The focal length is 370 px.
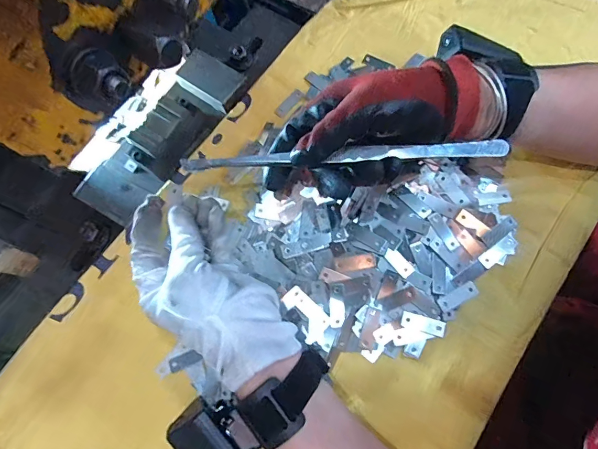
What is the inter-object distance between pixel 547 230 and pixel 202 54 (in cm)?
38.1

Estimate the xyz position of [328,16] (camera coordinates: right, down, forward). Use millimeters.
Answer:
(34, -230, 409)

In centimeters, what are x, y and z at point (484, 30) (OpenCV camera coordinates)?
(19.4, -20.3, 37.5)

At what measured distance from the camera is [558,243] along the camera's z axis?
300 millimetres

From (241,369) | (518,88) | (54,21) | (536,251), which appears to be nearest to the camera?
(54,21)

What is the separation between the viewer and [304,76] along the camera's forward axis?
397mm

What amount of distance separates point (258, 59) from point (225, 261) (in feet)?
0.801

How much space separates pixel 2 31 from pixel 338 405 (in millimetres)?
269

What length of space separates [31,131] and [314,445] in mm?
235

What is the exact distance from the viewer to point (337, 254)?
317 mm

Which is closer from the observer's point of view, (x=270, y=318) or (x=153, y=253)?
(x=270, y=318)

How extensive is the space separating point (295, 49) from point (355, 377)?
1.096 ft

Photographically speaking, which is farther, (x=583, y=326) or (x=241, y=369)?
(x=583, y=326)

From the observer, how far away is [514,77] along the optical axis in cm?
25.7

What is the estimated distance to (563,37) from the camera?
0.355 m

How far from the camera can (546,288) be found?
0.957ft

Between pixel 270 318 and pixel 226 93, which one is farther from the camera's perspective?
pixel 226 93

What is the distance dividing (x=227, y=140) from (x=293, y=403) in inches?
10.14

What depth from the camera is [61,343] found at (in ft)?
1.083

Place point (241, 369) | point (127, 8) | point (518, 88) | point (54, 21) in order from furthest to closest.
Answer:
point (518, 88) > point (241, 369) > point (127, 8) > point (54, 21)

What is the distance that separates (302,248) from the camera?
32.1 centimetres

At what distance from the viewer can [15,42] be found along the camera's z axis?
0.551 ft

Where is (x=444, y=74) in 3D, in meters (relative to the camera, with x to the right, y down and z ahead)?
(0.101, -0.104, 0.251)
